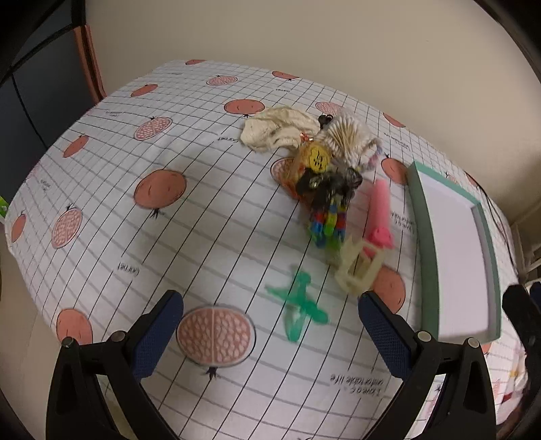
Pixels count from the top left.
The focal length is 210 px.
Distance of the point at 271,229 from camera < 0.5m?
Yes
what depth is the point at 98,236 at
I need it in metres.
Its depth is about 0.182m.
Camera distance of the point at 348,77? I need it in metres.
Roughly 0.371m.
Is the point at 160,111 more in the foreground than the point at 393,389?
No
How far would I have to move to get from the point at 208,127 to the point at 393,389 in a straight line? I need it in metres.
About 0.416m, straight-line.
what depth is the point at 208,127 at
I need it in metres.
About 0.277m from the camera.
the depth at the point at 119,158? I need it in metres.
It's about 0.235m away.
